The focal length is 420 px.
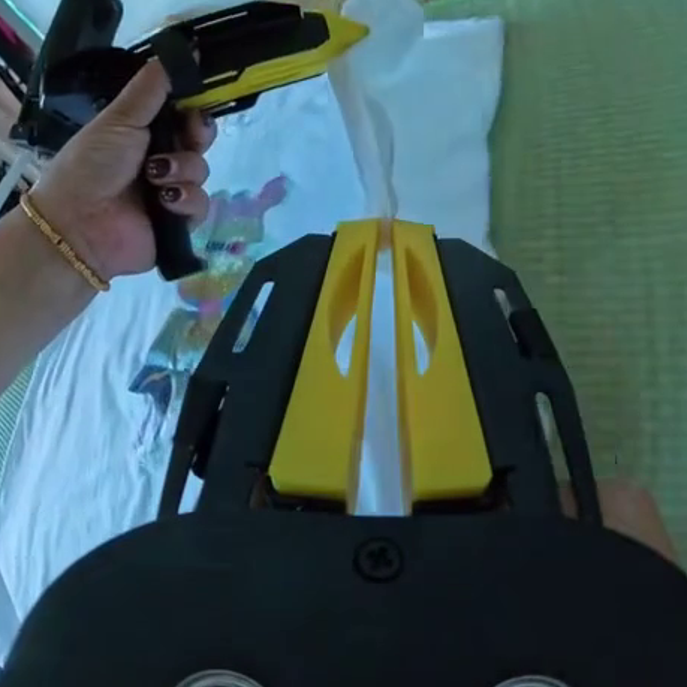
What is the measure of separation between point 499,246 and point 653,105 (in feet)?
0.521

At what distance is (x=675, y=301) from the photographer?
7.25 inches

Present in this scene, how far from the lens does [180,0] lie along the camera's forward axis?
2.358 ft

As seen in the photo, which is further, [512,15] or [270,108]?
[270,108]

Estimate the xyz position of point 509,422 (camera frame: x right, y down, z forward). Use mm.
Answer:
(28, 15, 70)

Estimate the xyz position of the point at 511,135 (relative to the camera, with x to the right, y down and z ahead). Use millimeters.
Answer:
(126, -151, 271)

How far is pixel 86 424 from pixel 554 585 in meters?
0.490

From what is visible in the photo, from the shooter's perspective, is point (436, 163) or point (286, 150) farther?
point (286, 150)

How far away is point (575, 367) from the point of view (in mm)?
208

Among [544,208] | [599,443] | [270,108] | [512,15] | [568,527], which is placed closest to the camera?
[568,527]

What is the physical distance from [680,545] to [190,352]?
37.6cm

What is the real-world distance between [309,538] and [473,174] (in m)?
0.281

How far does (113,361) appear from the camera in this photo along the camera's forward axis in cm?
43.7

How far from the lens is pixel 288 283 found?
3.75 inches

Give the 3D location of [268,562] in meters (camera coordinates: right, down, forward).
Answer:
(-0.010, 0.029, 0.054)

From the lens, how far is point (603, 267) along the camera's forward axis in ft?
0.698

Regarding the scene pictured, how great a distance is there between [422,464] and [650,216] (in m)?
0.234

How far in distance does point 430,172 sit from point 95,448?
1.370 feet

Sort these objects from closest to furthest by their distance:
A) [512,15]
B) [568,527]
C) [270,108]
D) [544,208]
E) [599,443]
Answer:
[568,527] < [599,443] < [544,208] < [512,15] < [270,108]

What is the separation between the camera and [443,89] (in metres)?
0.312

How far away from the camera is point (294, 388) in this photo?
7.9cm

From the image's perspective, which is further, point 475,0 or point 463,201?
point 475,0

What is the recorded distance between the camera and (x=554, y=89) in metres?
0.261
